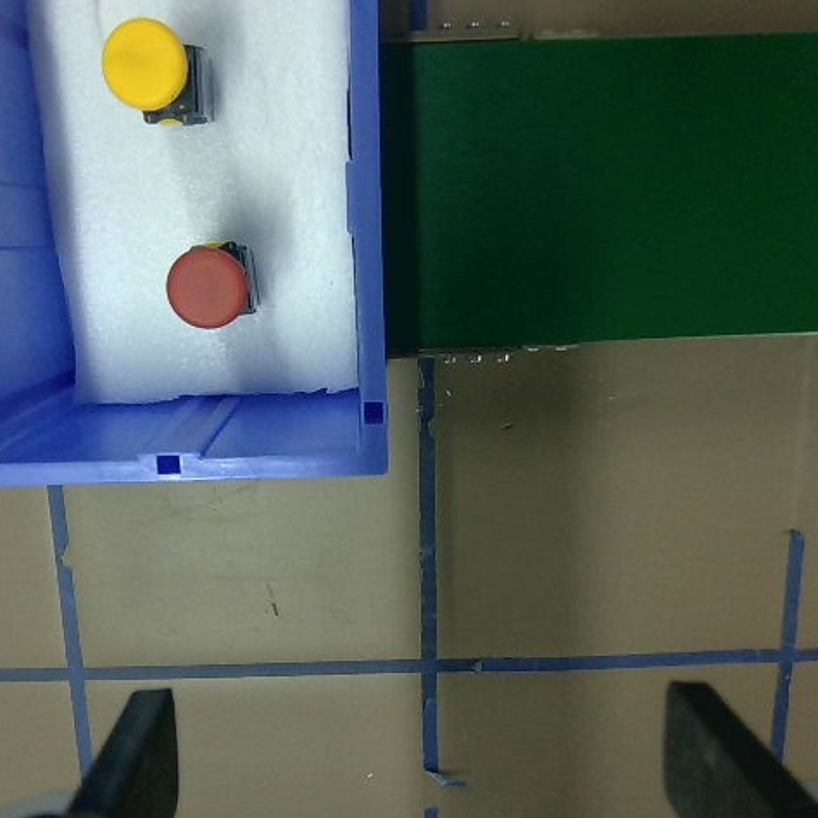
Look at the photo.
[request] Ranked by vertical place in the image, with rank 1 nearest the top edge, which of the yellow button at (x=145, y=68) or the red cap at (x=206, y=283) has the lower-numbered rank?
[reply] the yellow button
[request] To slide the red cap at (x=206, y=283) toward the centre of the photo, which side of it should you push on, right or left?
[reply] left
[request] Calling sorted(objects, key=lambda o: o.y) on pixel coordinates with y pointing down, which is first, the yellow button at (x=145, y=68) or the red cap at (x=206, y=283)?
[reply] the yellow button
